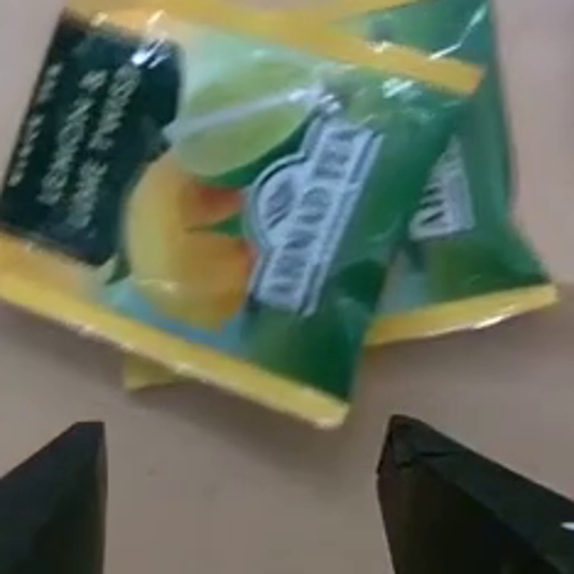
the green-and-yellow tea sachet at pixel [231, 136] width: 0.074 m
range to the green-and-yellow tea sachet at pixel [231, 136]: 0.142 m
